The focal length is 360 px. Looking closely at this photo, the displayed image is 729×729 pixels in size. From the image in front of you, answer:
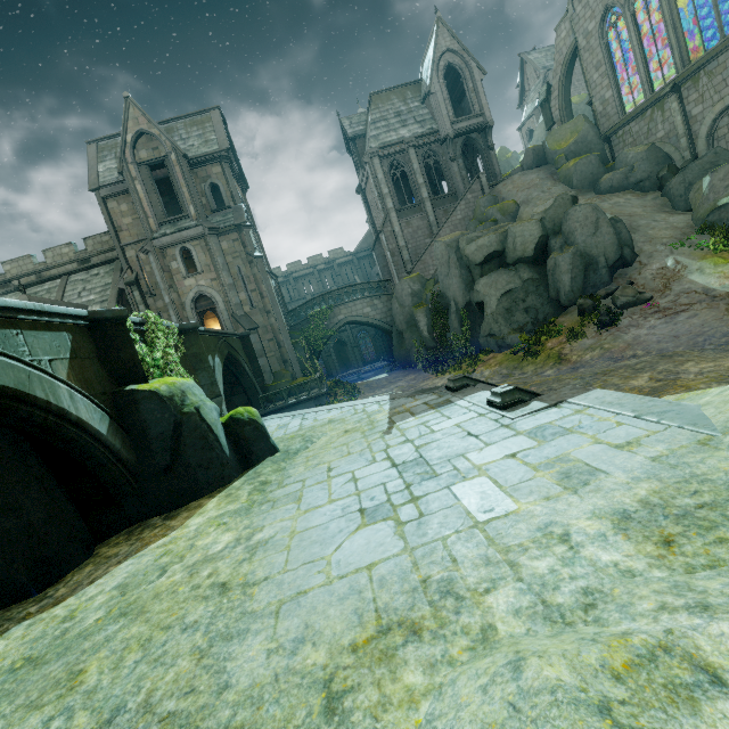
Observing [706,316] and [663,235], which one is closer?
[706,316]

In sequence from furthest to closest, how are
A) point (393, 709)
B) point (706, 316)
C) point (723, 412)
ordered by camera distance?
point (706, 316)
point (723, 412)
point (393, 709)

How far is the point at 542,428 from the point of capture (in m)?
6.16

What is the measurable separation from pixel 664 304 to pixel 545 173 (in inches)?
683

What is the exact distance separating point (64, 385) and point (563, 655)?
8590 mm

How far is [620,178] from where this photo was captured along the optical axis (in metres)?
22.9

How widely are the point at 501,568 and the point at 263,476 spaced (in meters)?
6.10

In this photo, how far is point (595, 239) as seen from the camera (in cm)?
1783

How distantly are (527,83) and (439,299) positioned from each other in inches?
2331

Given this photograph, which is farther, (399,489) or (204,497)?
(204,497)

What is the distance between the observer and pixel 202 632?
3895mm

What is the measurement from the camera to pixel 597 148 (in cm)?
2634

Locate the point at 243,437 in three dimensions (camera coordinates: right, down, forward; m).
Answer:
(-3.15, 1.91, 9.48)

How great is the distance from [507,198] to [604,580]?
30.7m

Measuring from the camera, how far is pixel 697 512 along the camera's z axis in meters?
3.30

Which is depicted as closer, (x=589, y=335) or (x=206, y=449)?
(x=206, y=449)

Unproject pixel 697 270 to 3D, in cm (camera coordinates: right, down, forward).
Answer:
(1398, -394, 1529)

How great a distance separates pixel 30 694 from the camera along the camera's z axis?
3.83m

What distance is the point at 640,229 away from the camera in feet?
61.2

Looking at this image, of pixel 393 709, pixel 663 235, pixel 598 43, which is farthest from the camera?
pixel 598 43

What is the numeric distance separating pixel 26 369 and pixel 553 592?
8.23 meters

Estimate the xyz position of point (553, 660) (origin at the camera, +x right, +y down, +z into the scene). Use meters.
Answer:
(1.07, 1.68, 2.07)

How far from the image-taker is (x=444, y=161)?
108 feet
